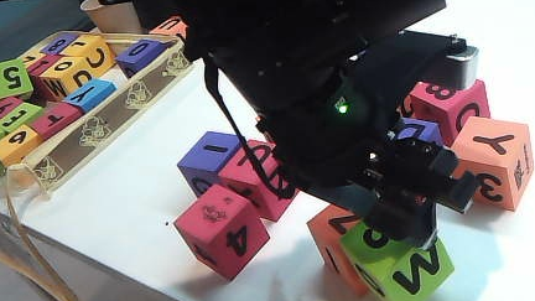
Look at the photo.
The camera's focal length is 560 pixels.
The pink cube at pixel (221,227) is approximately 3 in in width.
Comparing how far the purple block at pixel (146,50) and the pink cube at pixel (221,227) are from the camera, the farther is the purple block.
